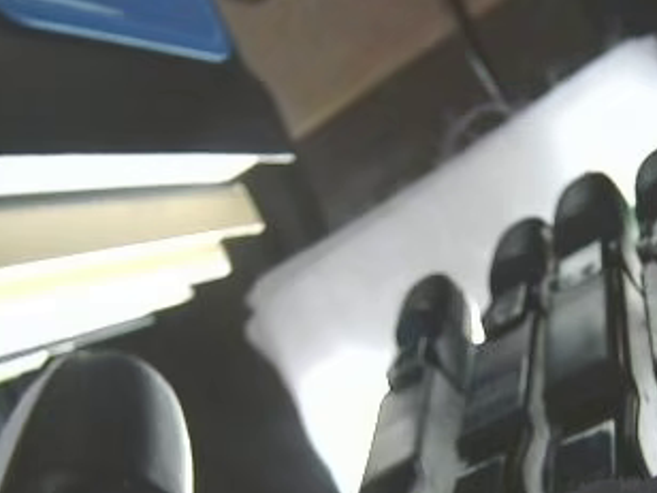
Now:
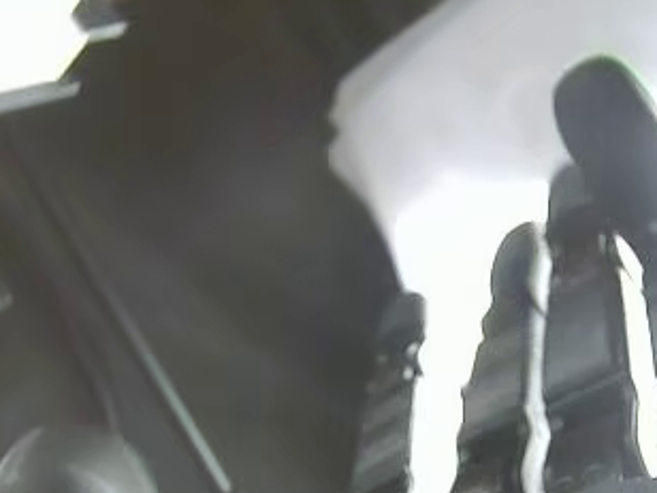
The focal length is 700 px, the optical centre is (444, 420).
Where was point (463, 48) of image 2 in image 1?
[356, 260]
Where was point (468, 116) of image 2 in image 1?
[360, 305]
